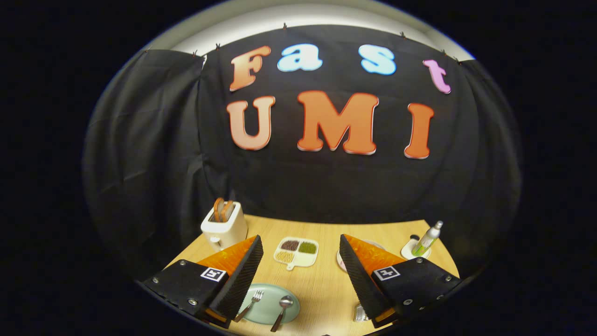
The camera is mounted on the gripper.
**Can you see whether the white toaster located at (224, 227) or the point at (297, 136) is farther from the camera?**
The point at (297, 136) is further.

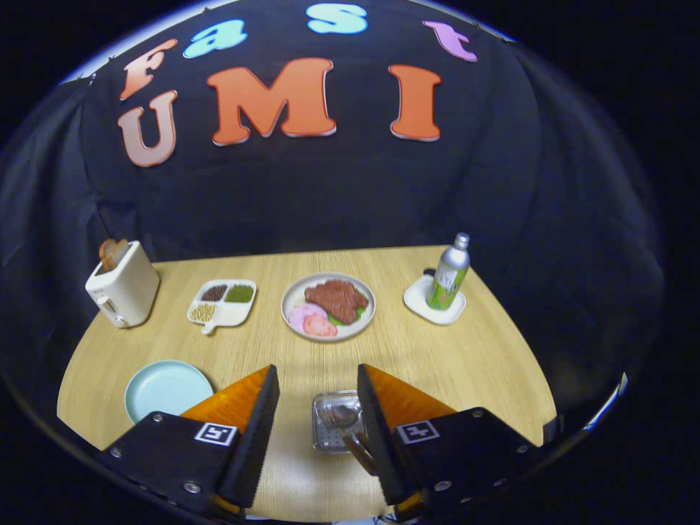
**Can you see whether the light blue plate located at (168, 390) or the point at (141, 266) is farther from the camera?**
The point at (141, 266) is further.

